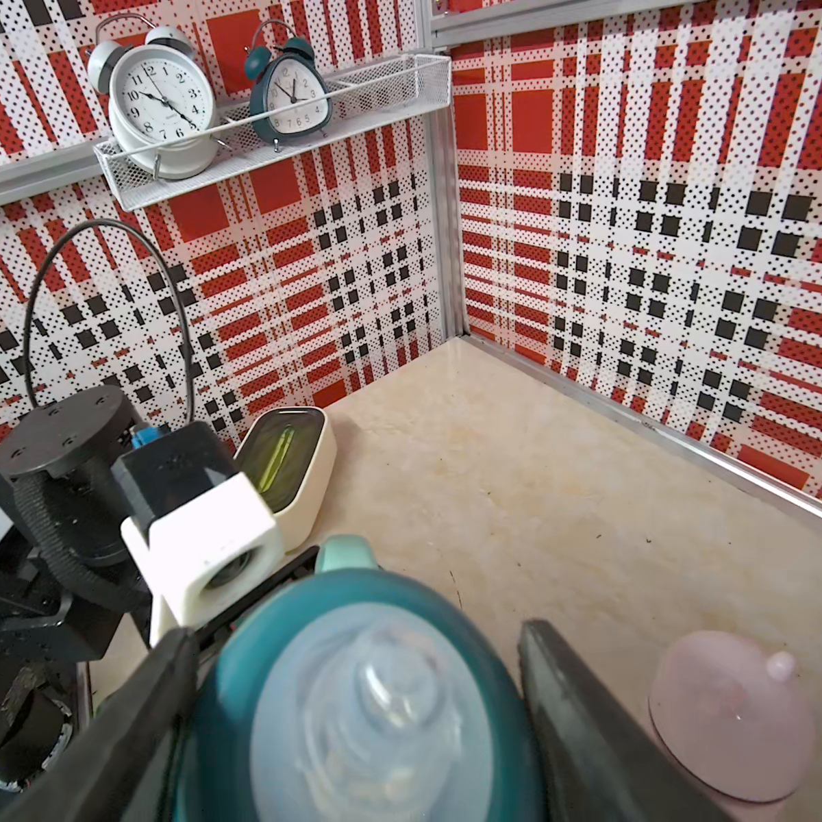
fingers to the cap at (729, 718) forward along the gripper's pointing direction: 7.6 centimeters.
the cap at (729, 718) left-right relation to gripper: Right.
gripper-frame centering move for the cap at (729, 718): Right: 18.3 centimeters, down: 14.1 centimeters.
